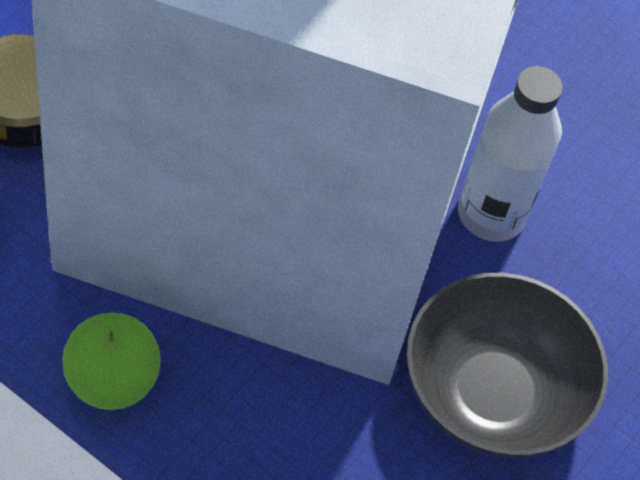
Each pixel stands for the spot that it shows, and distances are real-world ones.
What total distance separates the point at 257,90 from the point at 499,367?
335mm

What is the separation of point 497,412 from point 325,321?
0.460ft

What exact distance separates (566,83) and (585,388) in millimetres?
282

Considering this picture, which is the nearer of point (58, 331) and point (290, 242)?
point (290, 242)

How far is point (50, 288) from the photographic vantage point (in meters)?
1.103

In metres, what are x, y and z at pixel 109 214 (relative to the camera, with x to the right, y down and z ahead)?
(-0.137, -0.017, 1.023)

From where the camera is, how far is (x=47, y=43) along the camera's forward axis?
89.0 centimetres

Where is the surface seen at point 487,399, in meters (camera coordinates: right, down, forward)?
(0.116, 0.110, 1.090)

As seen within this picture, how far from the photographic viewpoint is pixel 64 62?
0.900 meters

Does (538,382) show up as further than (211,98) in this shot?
Yes

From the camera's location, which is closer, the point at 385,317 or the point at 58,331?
the point at 385,317

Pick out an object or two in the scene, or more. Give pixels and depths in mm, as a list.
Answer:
- bowl (506, 365): 1105 mm

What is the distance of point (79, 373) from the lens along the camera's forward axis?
102.0cm

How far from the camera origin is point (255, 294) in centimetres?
104.8

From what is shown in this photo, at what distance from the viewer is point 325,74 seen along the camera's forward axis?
83.4 centimetres

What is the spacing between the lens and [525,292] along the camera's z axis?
1105mm

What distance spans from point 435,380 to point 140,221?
235 mm

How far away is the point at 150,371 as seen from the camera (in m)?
1.030
